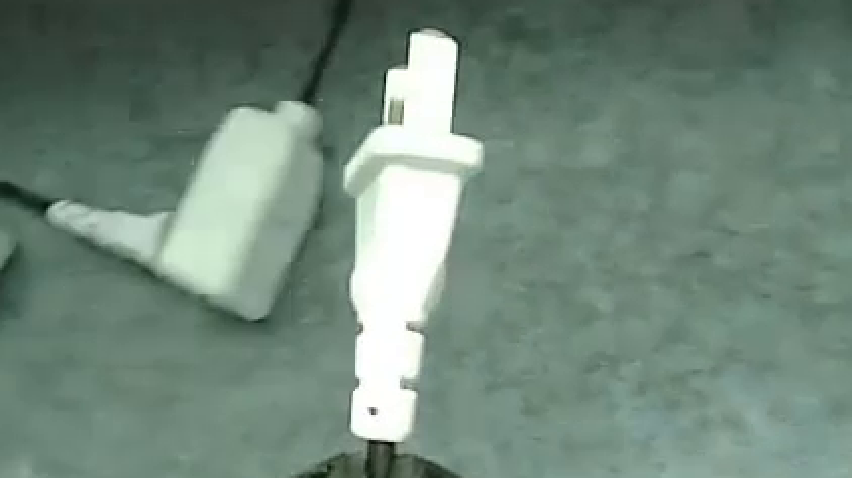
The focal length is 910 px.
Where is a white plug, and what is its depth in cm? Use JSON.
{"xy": [229, 243], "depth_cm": 21.9}
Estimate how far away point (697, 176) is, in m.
0.248
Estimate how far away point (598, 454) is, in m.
0.236
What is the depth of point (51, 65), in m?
0.261
